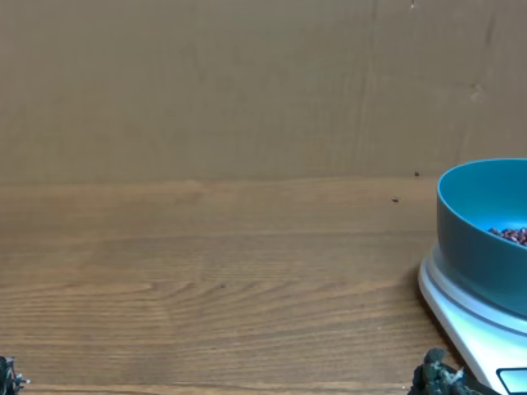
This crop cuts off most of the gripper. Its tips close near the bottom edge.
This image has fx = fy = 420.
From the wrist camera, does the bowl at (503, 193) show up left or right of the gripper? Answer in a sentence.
To bring the tool in line with the bowl, nudge it right.
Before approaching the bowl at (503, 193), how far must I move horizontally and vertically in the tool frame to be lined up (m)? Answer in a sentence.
To center the bowl at (503, 193) on the tool axis, the gripper moves 0.253m to the right and 0.060m down.
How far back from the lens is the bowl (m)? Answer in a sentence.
The bowl has a depth from the camera of 0.371m.
